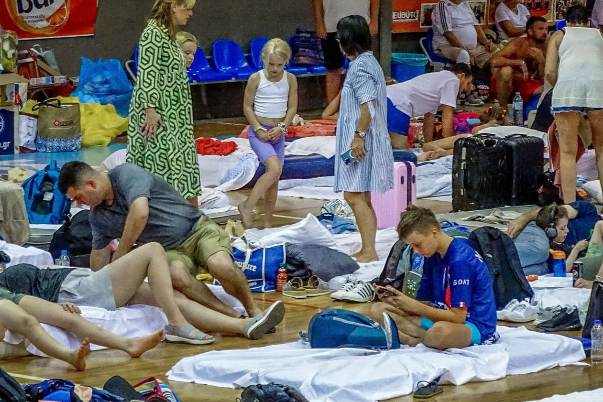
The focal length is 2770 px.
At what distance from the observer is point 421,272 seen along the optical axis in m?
14.1

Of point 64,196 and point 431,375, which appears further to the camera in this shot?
point 64,196

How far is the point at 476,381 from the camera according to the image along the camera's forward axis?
44.1 ft

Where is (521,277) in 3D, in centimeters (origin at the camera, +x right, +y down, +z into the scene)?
(129, 45, 1620)

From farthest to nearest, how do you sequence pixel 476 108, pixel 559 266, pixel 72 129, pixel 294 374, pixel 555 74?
pixel 476 108, pixel 72 129, pixel 555 74, pixel 559 266, pixel 294 374

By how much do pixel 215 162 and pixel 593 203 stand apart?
5.73 meters

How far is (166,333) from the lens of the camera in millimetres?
14922

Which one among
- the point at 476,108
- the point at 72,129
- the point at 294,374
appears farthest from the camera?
the point at 476,108

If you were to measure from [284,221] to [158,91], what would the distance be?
3.62 metres

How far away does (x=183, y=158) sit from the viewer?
694 inches

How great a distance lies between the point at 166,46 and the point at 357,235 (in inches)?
111

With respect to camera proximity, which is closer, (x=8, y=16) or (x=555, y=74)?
(x=555, y=74)

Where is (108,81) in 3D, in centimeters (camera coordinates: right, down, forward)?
(-203, -126, 2924)

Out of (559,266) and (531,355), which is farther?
(559,266)

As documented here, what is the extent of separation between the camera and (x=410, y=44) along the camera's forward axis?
118 ft

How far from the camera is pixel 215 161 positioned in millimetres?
24296

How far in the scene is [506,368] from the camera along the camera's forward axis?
13703 millimetres

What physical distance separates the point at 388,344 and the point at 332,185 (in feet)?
33.8

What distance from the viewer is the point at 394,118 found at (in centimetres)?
2590

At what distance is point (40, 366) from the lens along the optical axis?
45.5 ft

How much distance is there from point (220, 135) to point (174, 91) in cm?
1149

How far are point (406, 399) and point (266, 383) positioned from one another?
1.14m

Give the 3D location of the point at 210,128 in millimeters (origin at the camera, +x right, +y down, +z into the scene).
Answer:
(-1002, -792, 30411)
